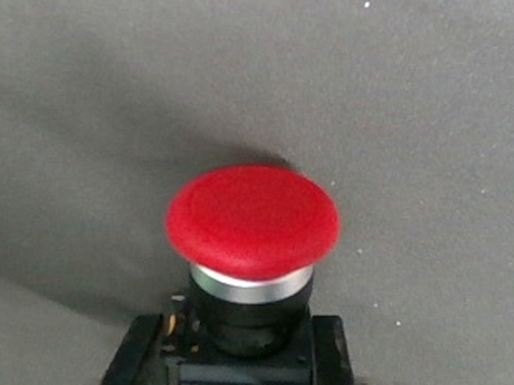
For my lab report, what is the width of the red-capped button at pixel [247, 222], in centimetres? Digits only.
4
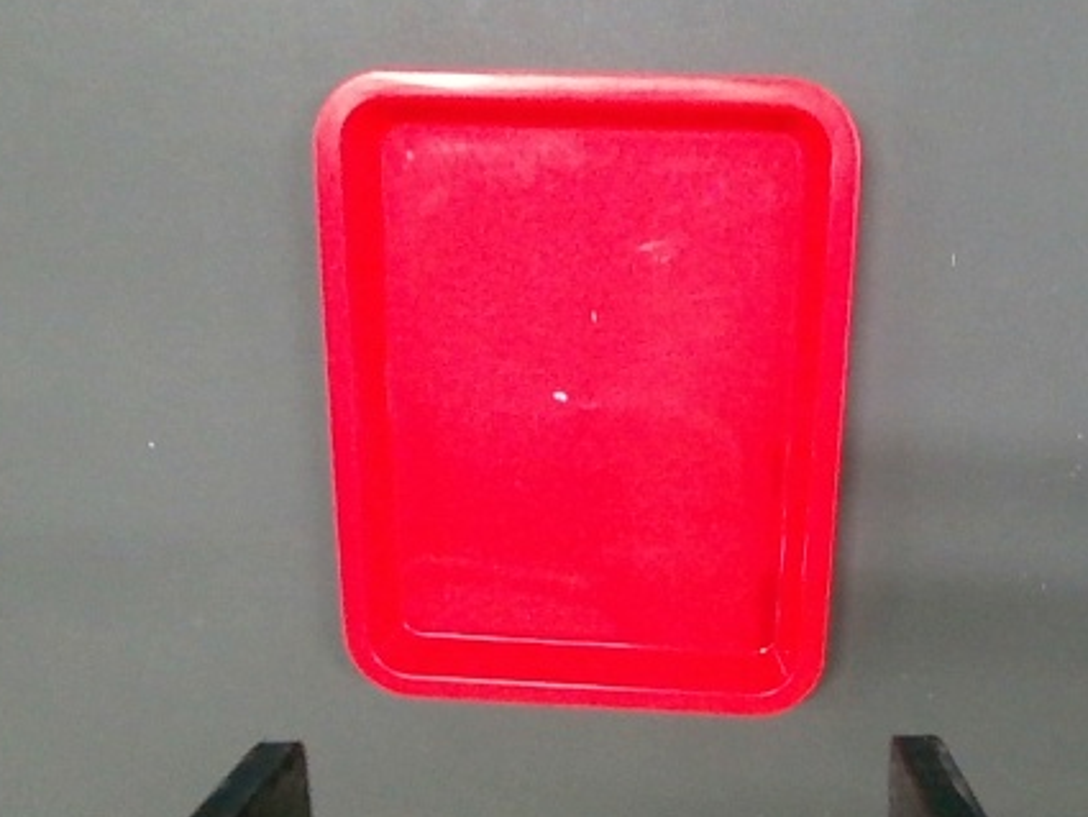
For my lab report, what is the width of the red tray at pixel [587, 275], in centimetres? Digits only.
27
